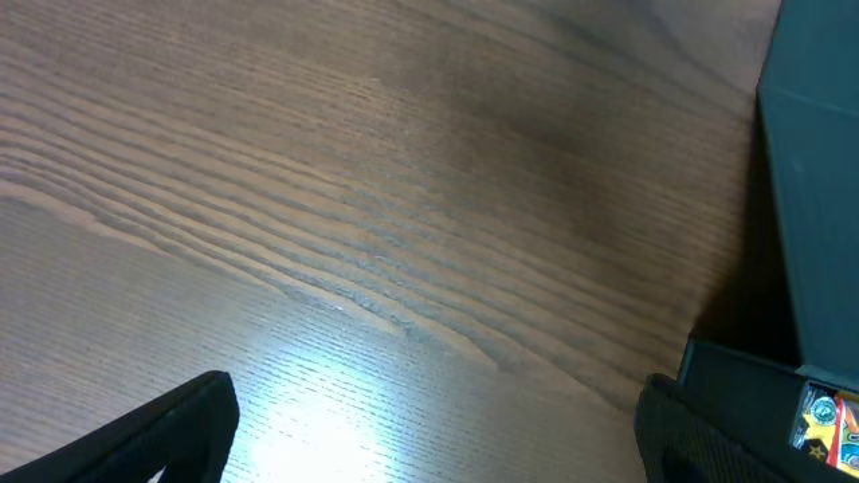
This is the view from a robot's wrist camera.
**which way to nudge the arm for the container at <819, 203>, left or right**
right

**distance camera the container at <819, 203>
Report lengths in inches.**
9.3in

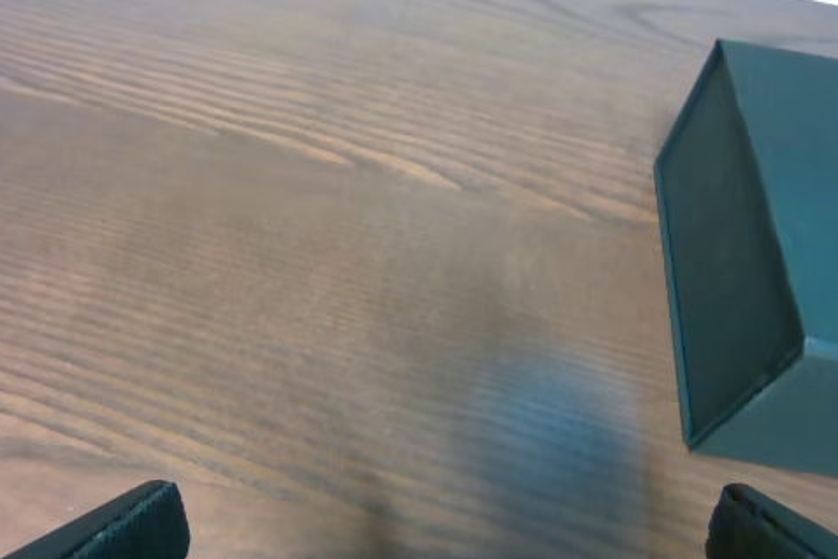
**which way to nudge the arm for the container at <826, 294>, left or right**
right

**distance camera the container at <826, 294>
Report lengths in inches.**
7.2in

